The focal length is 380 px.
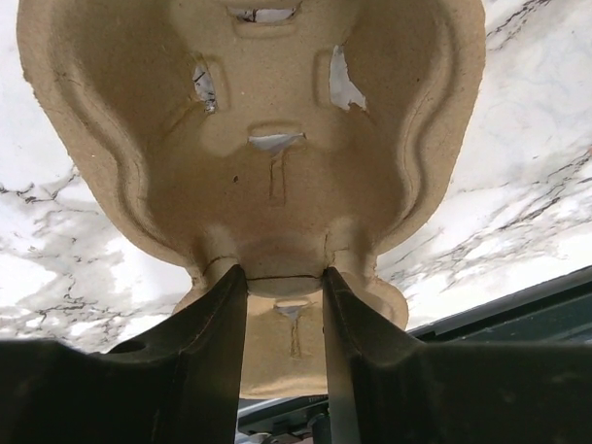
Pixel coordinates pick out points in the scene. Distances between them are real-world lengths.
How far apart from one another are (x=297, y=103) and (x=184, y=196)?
5.0 cm

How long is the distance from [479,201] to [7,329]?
278mm

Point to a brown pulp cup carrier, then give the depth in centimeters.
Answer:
(271, 114), 13.1 centimeters

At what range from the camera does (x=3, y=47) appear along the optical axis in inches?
4.78

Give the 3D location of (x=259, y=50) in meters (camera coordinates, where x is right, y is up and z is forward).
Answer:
(-0.011, 0.053, 0.117)

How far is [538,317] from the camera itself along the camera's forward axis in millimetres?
263

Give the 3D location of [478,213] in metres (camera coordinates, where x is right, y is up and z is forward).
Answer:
(0.090, 0.004, 0.186)

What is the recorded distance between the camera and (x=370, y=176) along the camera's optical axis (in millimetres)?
127

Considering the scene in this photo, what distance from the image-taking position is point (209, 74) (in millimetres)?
123

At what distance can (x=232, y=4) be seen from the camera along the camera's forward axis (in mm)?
108

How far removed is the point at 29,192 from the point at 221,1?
118mm

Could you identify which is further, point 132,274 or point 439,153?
point 132,274

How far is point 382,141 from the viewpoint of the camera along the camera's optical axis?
0.382 feet

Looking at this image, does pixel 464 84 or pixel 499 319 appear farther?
pixel 499 319

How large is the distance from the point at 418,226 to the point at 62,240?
0.16m

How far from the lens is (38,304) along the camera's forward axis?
8.47 inches

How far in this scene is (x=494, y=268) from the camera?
0.22 meters

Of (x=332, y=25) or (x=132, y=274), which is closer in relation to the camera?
(x=332, y=25)
